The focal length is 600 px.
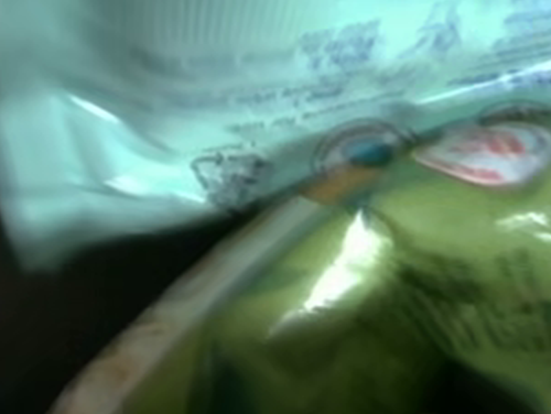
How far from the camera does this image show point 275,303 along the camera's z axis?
0.074m

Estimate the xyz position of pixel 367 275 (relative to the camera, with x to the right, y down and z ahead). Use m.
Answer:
(0.011, 0.009, 0.078)

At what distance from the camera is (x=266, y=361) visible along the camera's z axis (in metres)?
0.074

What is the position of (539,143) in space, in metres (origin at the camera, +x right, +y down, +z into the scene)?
(0.034, -0.008, 0.083)

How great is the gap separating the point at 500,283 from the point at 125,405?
0.159 ft

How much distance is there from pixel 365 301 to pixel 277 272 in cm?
1.2

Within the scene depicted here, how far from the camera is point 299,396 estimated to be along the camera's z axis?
0.076m

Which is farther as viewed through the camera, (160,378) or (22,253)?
(22,253)

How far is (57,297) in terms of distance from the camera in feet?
0.326

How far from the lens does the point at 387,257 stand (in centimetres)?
8.0

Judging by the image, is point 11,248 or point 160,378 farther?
point 11,248

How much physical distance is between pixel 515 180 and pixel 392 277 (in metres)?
0.020

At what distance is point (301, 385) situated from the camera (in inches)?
2.99

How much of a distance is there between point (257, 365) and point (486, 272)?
0.031 m

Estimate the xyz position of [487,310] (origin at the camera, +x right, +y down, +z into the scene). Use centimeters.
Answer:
(2.7, 1.3, 8.1)

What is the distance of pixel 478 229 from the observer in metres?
0.078

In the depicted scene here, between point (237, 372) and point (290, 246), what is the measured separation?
1.7 centimetres

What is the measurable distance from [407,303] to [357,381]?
0.012 metres

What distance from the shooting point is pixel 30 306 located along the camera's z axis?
0.322ft

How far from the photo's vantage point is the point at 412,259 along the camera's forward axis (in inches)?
3.15
